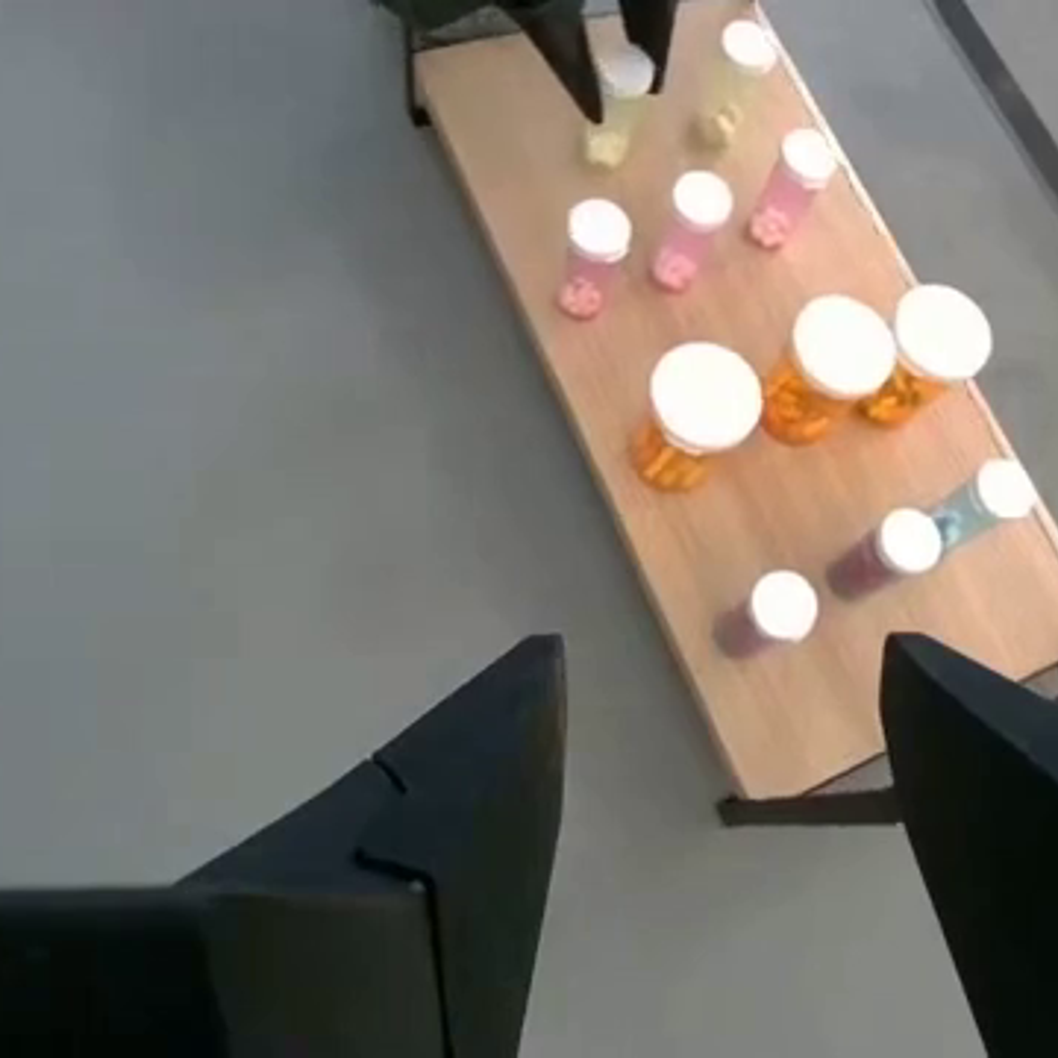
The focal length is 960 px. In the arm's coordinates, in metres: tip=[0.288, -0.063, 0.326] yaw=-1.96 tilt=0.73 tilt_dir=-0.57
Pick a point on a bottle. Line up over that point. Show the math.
Bottle: pixel (833, 368)
Going straight down, the gripper lands at: (550, 837)
Offset right in the picture: about 0.100 m
Offset up in the picture: about 0.178 m
Picture right, in the arm's axes = (cos(yaw), sin(yaw)) = (cos(-1.96), sin(-1.96)) = (-0.379, -0.925)
Picture up, in the arm's axes = (-sin(yaw), cos(yaw)) = (0.925, -0.379)
Move = offset right * picture right + offset up * picture up = 0.100 * (-0.379, -0.925) + 0.178 * (0.925, -0.379) = (0.127, -0.160) m
Target = tip + move = (0.288, -0.063) + (0.127, -0.160) = (0.415, -0.223) m
Length of the move = sqrt(0.127^2 + (-0.160)^2) = 0.204 m
Lined up before moving (within 0.02 m)? 0.204 >= 0.02, so no
